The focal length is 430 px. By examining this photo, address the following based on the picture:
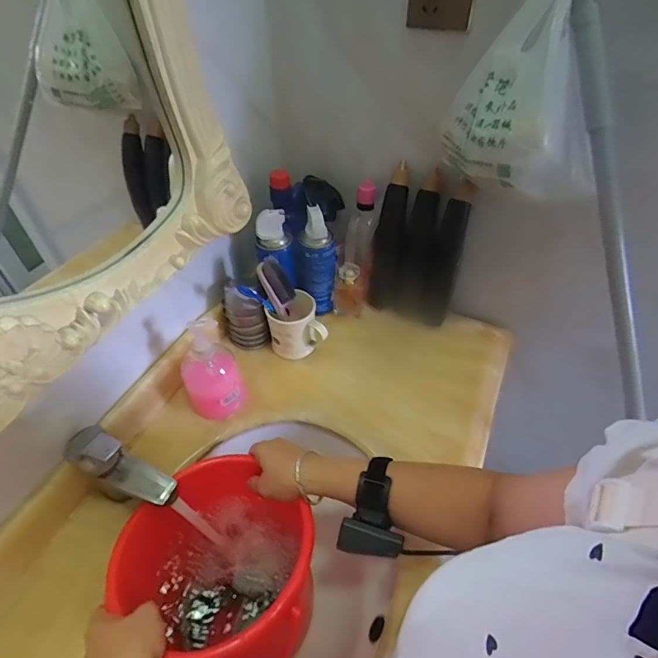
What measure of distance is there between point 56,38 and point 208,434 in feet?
2.262

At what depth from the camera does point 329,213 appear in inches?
29.84

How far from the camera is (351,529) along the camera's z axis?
46.5 centimetres

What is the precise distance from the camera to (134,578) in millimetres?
457

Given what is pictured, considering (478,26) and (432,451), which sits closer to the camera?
(478,26)

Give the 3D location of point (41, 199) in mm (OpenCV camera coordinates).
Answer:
(-863, -387, 1280)

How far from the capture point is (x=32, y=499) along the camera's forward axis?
51.2cm

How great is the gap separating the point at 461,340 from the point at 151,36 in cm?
62.1

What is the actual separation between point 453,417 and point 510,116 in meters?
0.414

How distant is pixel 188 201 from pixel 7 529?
0.449 m

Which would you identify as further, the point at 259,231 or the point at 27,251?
the point at 27,251

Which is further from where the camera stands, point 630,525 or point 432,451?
point 432,451

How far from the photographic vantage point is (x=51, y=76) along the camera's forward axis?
2.370 feet

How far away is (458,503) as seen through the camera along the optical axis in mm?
442

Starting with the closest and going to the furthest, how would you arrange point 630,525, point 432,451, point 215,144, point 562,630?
point 562,630
point 630,525
point 215,144
point 432,451

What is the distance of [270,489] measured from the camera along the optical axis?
511 millimetres

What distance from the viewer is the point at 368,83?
65.1 cm

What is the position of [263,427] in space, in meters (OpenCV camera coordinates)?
(-0.103, 0.155, 0.668)

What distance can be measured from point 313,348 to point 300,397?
91 mm

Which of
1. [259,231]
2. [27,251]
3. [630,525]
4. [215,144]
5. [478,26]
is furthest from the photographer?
[27,251]

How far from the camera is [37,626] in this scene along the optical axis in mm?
478

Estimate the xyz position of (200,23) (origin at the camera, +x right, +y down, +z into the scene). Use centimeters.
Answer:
(-19.0, -45.1, 63.3)

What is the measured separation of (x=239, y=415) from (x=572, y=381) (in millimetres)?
603
